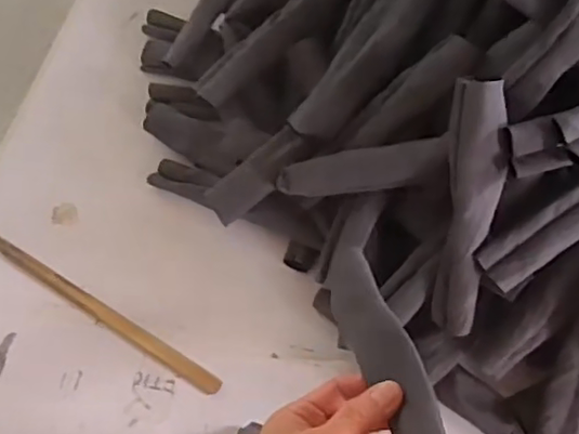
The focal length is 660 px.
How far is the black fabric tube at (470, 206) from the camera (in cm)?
47.2
